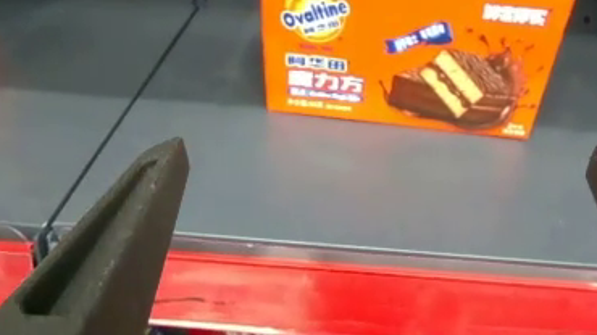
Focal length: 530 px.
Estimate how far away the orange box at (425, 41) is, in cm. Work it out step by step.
True size ≈ 15.4 cm
Edges: (263, 24), (555, 55)
Size in pixels = √((555 − 263)² + (55 − 24)²) = 294 px
Depth = focal length × true size / size in pixels = 530 × 15.4 / 294 = 27.8 cm
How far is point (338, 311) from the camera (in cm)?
25.0
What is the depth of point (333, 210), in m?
0.26
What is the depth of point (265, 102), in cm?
32.5
